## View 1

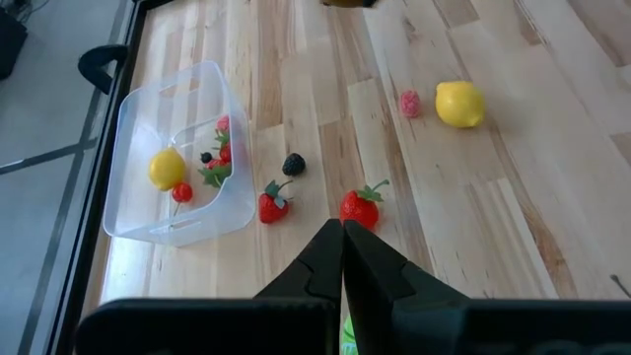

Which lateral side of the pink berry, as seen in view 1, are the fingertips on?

left

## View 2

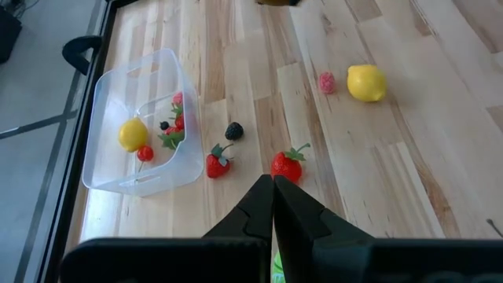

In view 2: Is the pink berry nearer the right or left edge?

right

